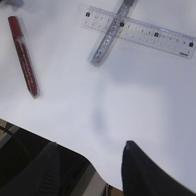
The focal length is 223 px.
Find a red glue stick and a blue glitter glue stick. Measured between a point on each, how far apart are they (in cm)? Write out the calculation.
Red glue stick: pixel (23, 57), depth ≈ 34.5 cm
Blue glitter glue stick: pixel (111, 34), depth ≈ 32.6 cm
Gap across the image ≈ 13.7 cm
Depth gap = 34.5 - 32.6 = 1.9 cm
Straight-line distance = sqrt(gap across the image^2 + depth gap^2) = sqrt(13.7^2 + 1.9^2) = 13.8 cm
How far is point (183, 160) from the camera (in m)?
0.325
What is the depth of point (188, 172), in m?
0.325
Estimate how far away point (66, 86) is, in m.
0.350
